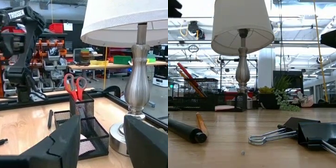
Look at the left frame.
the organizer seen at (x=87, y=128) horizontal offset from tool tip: Left: 0.5 cm.
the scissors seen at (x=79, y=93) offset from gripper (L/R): Left: 2.9 cm.
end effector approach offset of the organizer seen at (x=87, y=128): 31.2 cm.
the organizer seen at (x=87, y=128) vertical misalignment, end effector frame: Down: 20.4 cm.
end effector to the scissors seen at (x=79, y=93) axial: 38.9 cm.
